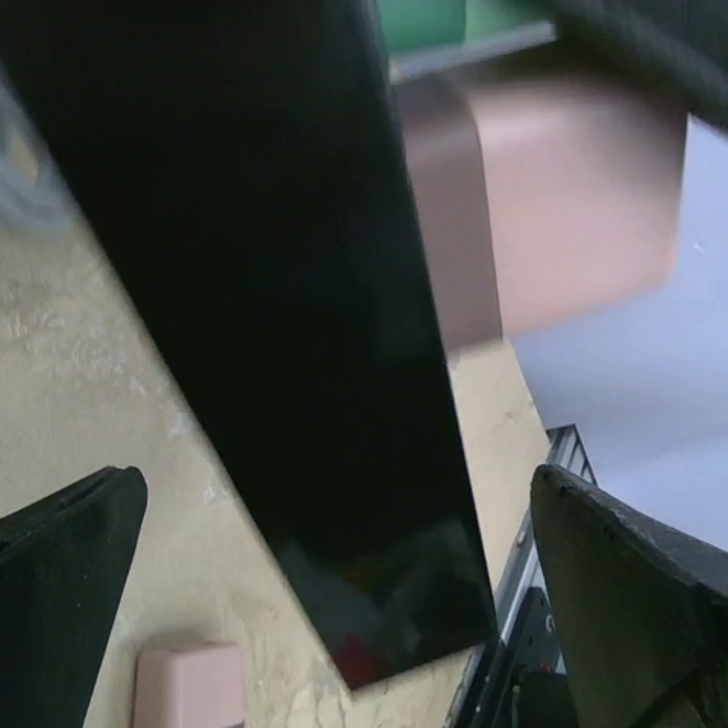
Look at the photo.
Question: To bring the pink boxy plug to the middle of the view, should the viewport pan left or right? Format: JSON
Answer: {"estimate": "right"}

Question: If the black oblong power strip were pushed sideways until it fit snugly against the pink boxy plug, which way would it travel in the photo, right or left? Format: JSON
Answer: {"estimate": "right"}

